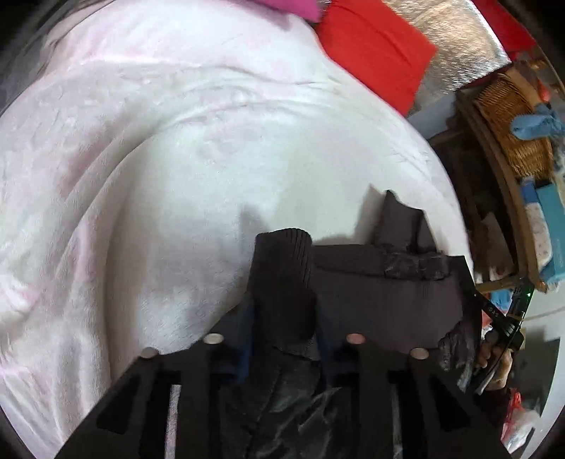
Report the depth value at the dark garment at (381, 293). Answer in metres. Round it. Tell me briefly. Depth: 0.18 meters.
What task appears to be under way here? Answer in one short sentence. Grippers seem to be handling or folding a piece of clothing on a bed.
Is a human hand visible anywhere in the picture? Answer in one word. Yes
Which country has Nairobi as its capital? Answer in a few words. Kenya
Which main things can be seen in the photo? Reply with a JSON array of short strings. ["dark garment", "white bedding", "red cushion-like item", "shiny metallic-looking item", "wooden shelf", "woven basket", "black gripper", "hand holding a black device"]
